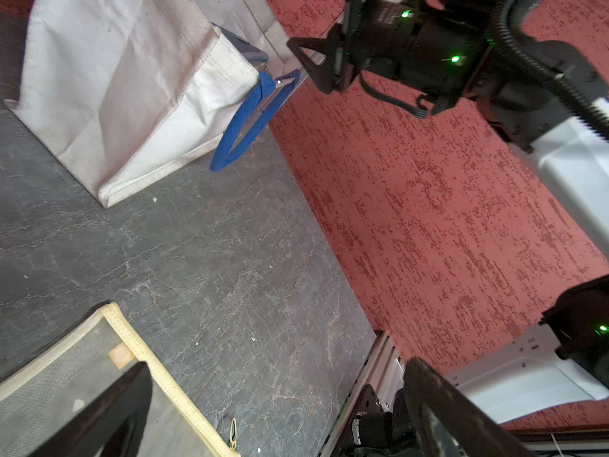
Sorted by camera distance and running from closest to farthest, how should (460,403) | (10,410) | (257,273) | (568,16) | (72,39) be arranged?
(460,403)
(10,410)
(72,39)
(257,273)
(568,16)

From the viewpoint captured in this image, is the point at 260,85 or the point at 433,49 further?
the point at 260,85

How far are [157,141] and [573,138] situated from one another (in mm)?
371

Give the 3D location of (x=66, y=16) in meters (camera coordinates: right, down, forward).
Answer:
(-0.216, -0.180, 0.210)

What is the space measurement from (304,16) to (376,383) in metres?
0.816

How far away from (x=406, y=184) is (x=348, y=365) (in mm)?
431

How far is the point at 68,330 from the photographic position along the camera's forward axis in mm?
224

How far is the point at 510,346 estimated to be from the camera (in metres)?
0.333

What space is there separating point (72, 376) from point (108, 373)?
2.9cm

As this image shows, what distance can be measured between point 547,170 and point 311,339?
1.323 feet

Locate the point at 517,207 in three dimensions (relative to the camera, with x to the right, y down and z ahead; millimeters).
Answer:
(444, -41, 587)

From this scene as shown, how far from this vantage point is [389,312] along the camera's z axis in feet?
2.438

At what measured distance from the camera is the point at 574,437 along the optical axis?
23.35 inches

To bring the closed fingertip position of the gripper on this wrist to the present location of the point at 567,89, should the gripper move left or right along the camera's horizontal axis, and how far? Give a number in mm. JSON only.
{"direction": "right", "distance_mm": 195}

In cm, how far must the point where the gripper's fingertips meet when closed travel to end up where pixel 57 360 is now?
25.0

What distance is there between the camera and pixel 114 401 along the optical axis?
0.069 meters

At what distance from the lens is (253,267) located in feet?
1.506

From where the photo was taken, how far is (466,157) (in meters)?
0.616

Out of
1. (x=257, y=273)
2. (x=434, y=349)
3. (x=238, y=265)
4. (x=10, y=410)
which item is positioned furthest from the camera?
(x=434, y=349)

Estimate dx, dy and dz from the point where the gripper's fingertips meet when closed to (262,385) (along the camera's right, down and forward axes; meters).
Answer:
(-0.052, 0.162, 0.272)

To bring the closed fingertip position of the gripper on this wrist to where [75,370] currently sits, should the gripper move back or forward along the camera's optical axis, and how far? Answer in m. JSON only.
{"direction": "forward", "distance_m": 0.121}

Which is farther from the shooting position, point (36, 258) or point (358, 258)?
point (358, 258)

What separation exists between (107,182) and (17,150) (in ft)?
0.301

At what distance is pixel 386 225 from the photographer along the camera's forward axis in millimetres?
717

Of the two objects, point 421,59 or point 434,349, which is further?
point 434,349

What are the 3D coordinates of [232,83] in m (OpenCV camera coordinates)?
(-0.076, -0.141, 0.259)

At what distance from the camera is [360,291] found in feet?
2.543
